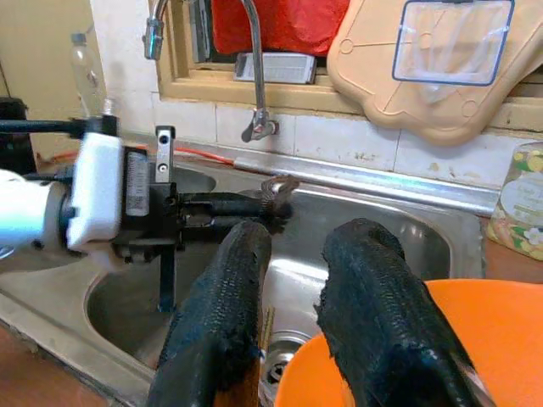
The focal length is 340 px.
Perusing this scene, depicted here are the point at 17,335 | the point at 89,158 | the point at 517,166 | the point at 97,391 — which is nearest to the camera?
the point at 89,158

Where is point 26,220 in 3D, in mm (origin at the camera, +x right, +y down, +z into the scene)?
(-133, 11, 184)

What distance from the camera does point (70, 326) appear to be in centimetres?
28.6

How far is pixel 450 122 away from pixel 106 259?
0.485 meters

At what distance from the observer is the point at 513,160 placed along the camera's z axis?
39.4cm

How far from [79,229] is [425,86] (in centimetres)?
48.3

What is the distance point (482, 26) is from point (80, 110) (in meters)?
0.861

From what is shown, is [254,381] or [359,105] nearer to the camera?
[254,381]

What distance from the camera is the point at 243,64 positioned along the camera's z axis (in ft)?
2.283

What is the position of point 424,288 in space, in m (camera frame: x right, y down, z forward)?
(0.031, 0.018, 0.069)

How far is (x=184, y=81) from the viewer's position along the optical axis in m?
0.756

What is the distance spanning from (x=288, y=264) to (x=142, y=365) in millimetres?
375

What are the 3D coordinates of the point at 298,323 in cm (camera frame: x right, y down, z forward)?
(4.1, 18.8, 51.8)

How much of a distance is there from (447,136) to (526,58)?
0.427 ft

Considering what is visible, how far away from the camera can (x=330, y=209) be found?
0.549 metres

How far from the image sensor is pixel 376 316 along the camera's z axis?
0.064 m

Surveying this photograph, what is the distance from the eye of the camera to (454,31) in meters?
0.438

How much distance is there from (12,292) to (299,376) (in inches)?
11.51

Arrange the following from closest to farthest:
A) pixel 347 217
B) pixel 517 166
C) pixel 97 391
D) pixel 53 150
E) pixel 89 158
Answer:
pixel 89 158, pixel 97 391, pixel 517 166, pixel 347 217, pixel 53 150

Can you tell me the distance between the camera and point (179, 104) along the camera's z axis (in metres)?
0.770

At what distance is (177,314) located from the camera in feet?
0.225

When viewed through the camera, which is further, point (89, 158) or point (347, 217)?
point (347, 217)

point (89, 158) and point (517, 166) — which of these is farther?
point (517, 166)
